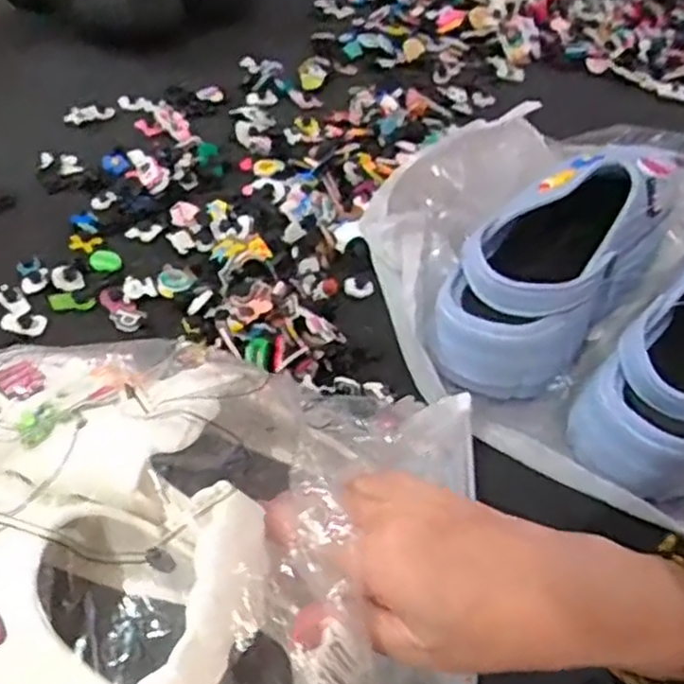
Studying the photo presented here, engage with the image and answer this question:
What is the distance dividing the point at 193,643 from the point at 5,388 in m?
0.193

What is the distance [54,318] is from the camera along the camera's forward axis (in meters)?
0.526

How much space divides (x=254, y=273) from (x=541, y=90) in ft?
1.826

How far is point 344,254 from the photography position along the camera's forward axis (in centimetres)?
61.5

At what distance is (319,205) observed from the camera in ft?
2.182

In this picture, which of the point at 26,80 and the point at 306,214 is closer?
the point at 306,214

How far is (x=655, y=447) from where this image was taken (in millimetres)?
442

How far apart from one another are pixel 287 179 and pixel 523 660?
0.522 meters

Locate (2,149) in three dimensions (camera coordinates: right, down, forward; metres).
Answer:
(-0.324, -0.178, 0.692)

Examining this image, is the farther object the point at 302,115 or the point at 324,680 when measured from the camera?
the point at 302,115

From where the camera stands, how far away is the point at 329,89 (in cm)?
87.0

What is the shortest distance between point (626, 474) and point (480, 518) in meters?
0.208

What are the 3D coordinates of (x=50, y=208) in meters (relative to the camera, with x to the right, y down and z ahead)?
(-0.253, -0.112, 0.625)

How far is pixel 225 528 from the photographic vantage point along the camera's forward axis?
0.904 ft

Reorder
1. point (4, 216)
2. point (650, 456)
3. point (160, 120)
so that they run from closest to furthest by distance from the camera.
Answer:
point (650, 456), point (4, 216), point (160, 120)

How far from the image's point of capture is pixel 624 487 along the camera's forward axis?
459 mm

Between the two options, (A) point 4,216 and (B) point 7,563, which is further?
(A) point 4,216

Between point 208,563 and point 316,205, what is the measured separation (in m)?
0.452

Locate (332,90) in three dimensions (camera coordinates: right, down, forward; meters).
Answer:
(-0.016, -0.271, 0.868)

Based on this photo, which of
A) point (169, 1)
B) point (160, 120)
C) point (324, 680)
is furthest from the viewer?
point (169, 1)

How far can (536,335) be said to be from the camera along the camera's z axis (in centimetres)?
49.5

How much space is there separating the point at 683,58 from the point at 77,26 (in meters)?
0.754

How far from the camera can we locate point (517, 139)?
0.671 meters
